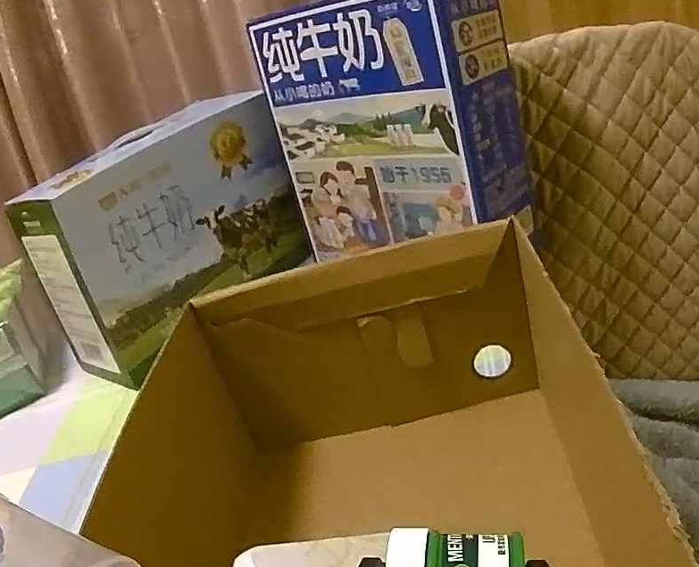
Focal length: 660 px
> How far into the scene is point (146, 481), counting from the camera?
12.1 inches.
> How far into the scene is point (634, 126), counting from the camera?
25.2 inches.
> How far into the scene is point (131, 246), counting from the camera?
23.7 inches.
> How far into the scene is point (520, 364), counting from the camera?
17.3 inches.
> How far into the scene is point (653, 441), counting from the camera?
25.8 inches.
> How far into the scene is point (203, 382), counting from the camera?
16.3 inches.
